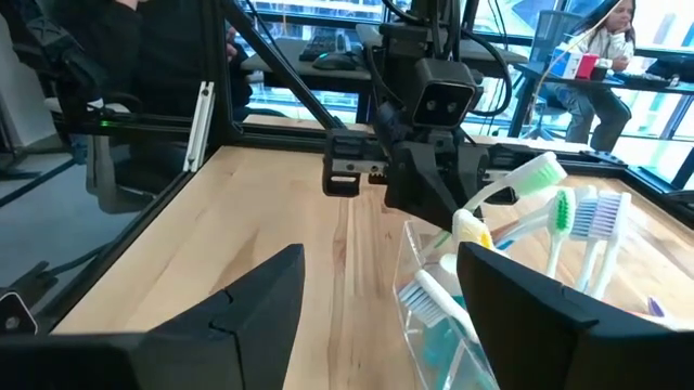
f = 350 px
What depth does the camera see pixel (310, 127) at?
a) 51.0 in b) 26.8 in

b

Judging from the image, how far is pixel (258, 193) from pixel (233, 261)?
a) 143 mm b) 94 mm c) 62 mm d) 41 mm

a

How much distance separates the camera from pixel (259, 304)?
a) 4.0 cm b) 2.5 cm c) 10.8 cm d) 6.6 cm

d

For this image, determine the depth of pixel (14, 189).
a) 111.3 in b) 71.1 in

b

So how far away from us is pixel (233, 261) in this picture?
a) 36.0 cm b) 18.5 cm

a

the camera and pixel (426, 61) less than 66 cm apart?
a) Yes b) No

a

